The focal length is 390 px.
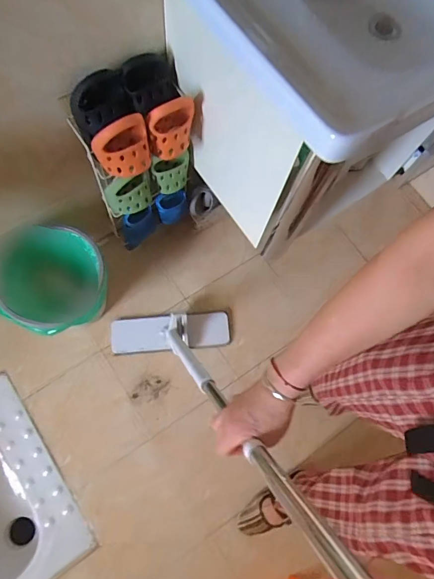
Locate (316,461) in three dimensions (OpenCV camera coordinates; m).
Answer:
(0.287, 0.495, 1.122)

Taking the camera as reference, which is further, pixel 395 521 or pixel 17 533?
pixel 17 533

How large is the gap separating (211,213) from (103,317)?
474mm

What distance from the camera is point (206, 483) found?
3.490 ft

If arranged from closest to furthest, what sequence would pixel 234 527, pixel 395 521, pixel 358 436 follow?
pixel 395 521
pixel 234 527
pixel 358 436

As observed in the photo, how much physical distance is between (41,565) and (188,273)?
88.4 centimetres

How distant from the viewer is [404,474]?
2.046 ft

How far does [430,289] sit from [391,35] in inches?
27.86

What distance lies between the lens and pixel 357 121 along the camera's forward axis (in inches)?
20.02

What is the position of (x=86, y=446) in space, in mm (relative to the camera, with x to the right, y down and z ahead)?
(-362, 437, 1080)

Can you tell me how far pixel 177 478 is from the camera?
1066mm

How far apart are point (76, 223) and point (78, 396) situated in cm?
49.6

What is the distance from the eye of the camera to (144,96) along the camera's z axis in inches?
31.03

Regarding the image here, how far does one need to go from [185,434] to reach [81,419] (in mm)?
297

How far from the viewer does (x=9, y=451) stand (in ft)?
3.509

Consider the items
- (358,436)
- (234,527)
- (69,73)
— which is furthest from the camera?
(358,436)

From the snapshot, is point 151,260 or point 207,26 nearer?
point 207,26

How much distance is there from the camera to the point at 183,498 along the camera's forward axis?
3.448 ft

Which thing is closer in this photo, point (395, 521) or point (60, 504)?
point (395, 521)

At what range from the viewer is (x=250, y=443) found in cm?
44.3

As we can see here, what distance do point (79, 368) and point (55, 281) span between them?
0.294 meters

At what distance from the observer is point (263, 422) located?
0.449 m

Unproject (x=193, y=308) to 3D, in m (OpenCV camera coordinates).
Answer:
(-0.071, 0.057, 1.190)
